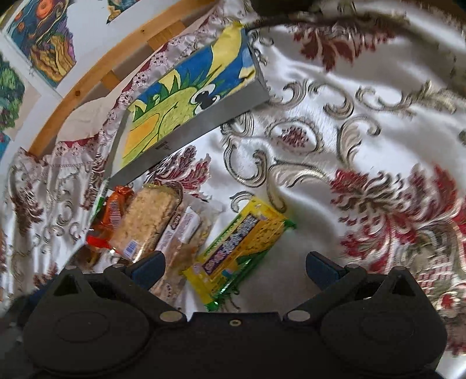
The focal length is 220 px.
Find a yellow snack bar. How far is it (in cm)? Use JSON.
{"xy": [237, 252], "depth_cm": 19.0}
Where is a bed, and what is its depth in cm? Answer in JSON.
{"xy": [335, 145], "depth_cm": 20.9}
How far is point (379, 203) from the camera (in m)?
0.154
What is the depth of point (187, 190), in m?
0.268
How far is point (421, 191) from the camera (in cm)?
12.9
